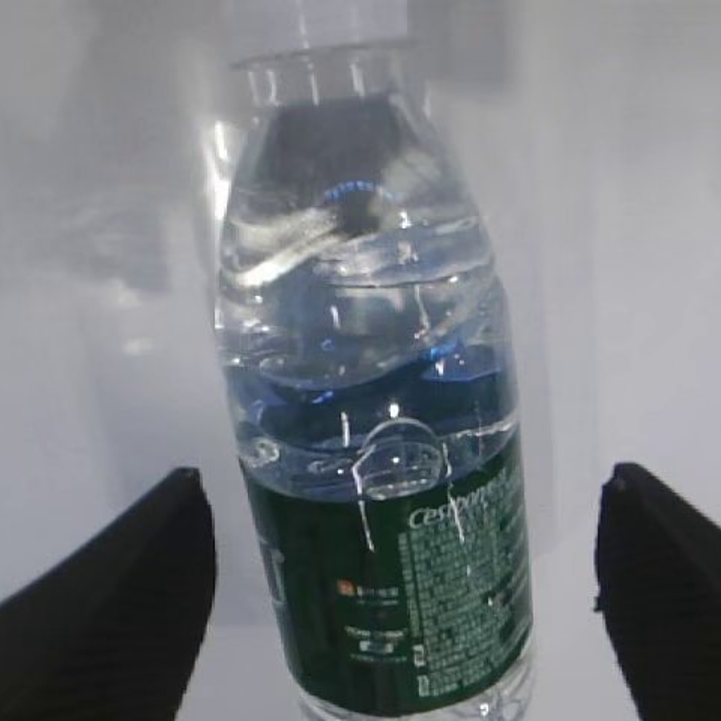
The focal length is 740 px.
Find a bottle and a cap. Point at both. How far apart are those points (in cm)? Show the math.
Bottle: at (365, 337), depth ~ 13.1 cm
Cap: at (265, 29), depth ~ 15.6 cm
Difference across the image ~ 6.8 cm
Depth difference = 15.6 - 13.1 = 2.5 cm
Straight-line distance = sqrt(difference across the image**2 + depth difference**2) = sqrt(6.8**2 + 2.5**2) = 7.2 cm
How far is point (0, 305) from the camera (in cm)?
16.7
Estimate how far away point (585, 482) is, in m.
0.214
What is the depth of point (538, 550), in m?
0.220
